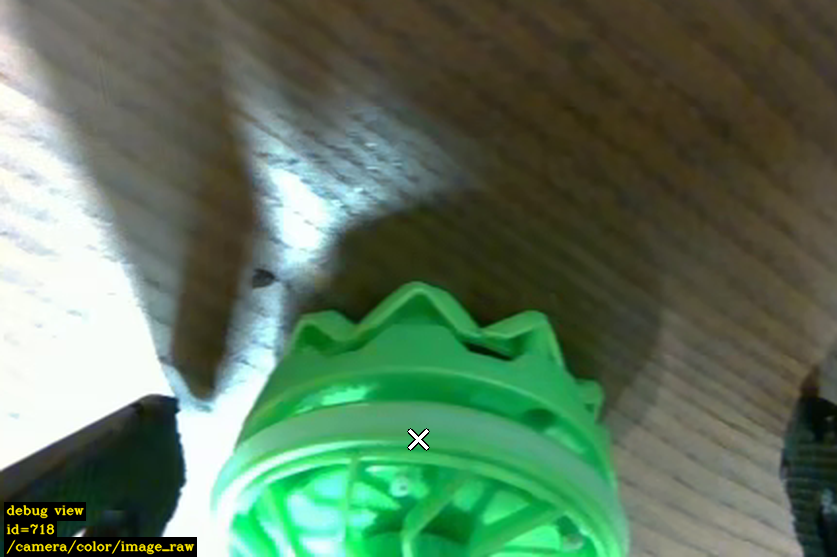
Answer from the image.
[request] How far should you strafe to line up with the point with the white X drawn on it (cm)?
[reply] 0.5 centimeters to the left
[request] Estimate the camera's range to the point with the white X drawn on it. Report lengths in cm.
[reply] 7.0 centimeters
